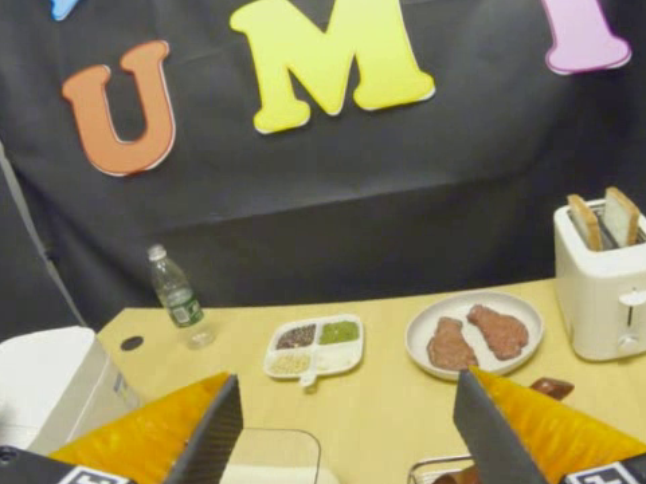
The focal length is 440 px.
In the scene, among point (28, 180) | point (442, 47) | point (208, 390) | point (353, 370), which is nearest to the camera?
point (208, 390)

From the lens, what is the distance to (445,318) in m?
0.659

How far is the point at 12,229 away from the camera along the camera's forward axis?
0.903 m

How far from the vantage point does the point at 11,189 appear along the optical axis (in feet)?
2.986

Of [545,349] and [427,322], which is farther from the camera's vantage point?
[427,322]

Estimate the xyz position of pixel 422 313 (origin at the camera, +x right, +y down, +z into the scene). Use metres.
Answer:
(0.156, 0.130, 0.664)

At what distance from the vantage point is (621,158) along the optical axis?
2.208 ft

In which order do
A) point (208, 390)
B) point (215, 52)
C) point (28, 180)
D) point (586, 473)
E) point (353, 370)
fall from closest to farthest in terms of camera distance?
point (586, 473) < point (208, 390) < point (353, 370) < point (215, 52) < point (28, 180)

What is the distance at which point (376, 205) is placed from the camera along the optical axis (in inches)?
32.19

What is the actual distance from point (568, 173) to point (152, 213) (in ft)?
2.900

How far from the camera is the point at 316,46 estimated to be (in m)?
0.750

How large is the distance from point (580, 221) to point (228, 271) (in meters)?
0.711

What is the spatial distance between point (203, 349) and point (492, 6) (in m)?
0.899

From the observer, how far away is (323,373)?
61.2cm

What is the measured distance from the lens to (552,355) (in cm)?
51.0

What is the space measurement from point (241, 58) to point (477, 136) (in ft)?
1.619

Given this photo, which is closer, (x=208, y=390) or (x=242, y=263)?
(x=208, y=390)

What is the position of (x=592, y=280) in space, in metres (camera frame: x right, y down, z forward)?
(0.305, 0.056, 0.421)

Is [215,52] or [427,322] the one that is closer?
[427,322]

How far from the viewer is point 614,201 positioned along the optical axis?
50.4 centimetres

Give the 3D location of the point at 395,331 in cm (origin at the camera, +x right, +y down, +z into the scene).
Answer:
(11.7, 16.8, 68.5)

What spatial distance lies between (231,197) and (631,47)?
88.6 centimetres

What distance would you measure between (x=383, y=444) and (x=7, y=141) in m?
1.107
